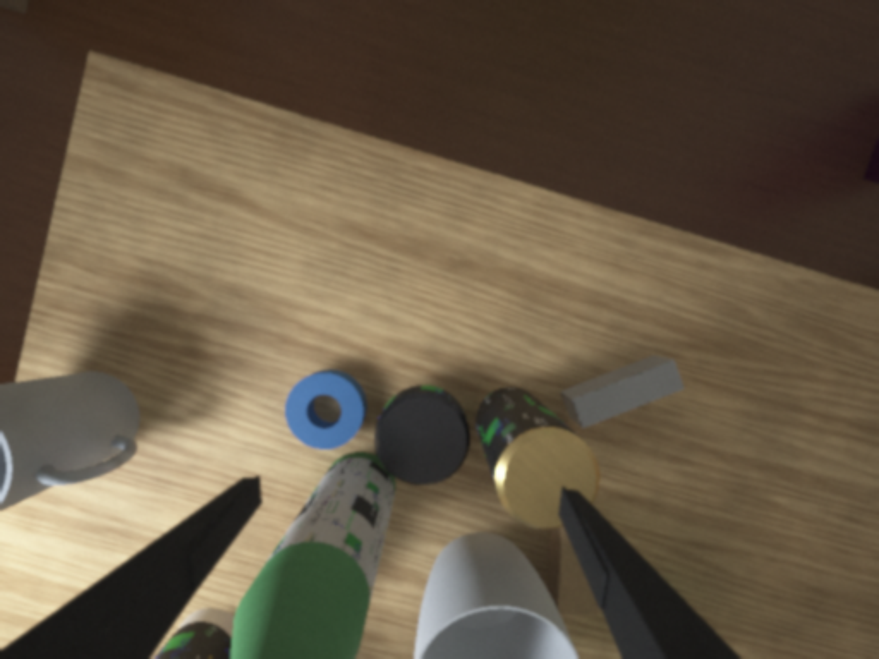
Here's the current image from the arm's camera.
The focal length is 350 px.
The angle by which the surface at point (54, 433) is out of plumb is 1°.
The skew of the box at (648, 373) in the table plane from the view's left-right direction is 22°.
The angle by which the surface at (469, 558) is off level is 82°.
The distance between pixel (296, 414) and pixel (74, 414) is 6.5 in.
